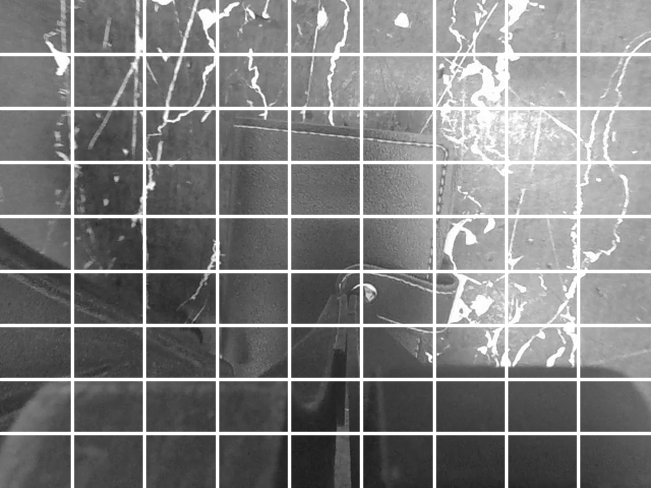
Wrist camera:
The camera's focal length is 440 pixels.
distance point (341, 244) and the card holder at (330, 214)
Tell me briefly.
11 millimeters or so.

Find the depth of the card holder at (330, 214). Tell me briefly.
About 146 millimeters.

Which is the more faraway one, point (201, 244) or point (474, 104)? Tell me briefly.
That's point (201, 244).

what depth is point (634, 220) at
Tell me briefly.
Roughly 147 millimeters from the viewpoint.

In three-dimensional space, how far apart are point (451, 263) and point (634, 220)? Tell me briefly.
Close to 65 millimeters.

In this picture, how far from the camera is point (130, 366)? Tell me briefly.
133 millimeters, roughly.

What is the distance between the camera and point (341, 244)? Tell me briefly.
It's about 148 millimeters away.

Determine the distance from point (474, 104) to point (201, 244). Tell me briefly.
Best guess: 112 millimeters.

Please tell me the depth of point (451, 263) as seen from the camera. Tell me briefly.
About 160 millimeters from the camera.

